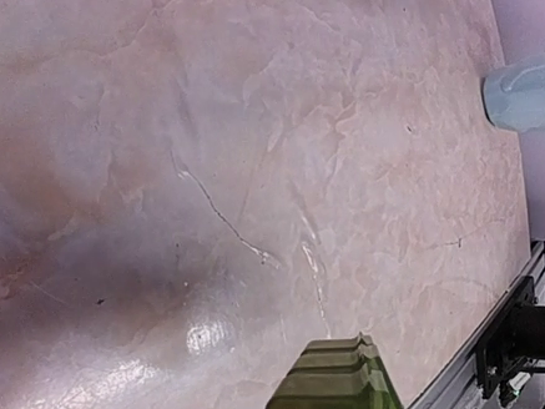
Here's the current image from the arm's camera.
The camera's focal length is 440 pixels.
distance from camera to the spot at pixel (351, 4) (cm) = 27
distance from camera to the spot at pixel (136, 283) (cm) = 16
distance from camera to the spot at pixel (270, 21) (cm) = 22
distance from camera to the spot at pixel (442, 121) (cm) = 35
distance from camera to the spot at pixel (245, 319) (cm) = 20
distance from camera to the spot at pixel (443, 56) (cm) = 36
